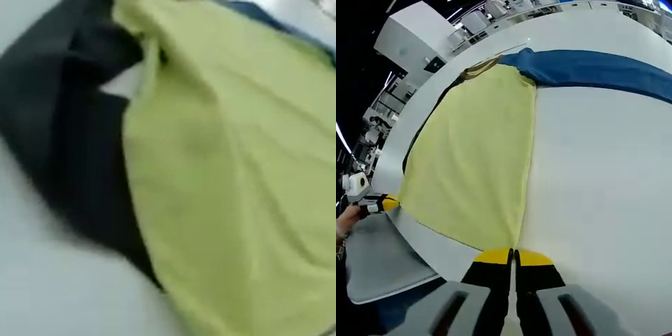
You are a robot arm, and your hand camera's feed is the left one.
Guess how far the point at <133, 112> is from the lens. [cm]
approx. 19 cm
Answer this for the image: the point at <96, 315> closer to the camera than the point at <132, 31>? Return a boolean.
true
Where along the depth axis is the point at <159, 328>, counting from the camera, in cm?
approx. 12 cm
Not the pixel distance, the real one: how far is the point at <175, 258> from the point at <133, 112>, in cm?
approx. 9 cm
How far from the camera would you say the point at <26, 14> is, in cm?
approx. 25 cm
